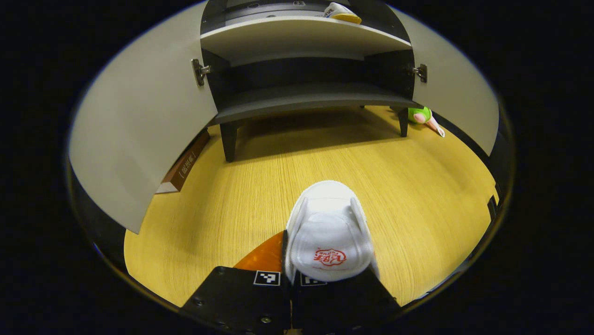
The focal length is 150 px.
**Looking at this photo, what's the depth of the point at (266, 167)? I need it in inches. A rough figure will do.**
11

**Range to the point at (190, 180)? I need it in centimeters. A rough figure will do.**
27

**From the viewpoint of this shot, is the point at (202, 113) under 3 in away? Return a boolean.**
False

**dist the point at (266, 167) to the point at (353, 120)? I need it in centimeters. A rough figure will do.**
28

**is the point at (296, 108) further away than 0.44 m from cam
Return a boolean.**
False

